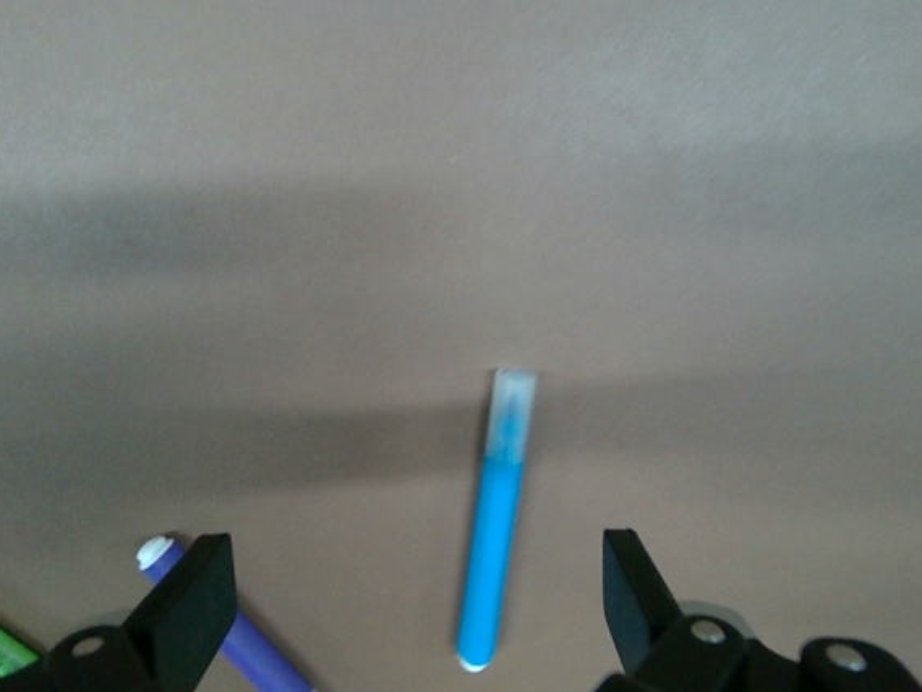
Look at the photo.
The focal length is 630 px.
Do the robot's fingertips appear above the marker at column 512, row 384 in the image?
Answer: no
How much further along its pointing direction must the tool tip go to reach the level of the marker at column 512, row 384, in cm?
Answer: 8.3
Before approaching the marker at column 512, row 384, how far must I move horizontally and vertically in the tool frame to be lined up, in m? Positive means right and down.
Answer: (0.032, -0.023)
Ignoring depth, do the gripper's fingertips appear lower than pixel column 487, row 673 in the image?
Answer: no
